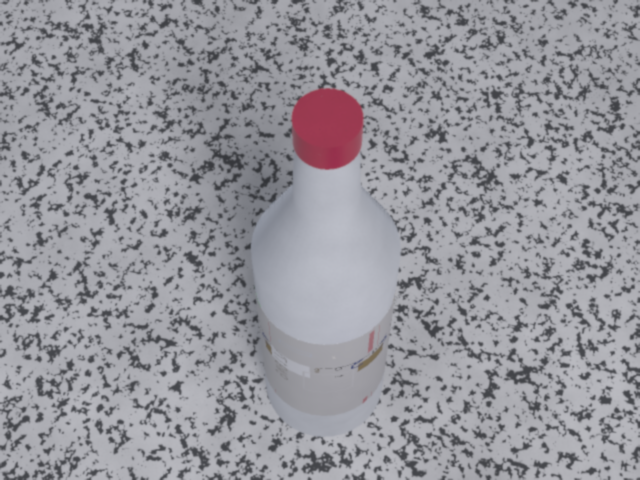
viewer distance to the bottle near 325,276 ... 20.8 in
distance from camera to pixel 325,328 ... 22.0 in
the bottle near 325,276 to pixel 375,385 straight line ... 6.4 in
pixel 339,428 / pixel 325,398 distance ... 2.3 in
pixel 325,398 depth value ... 25.4 in
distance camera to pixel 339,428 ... 27.5 in
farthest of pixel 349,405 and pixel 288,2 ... pixel 288,2
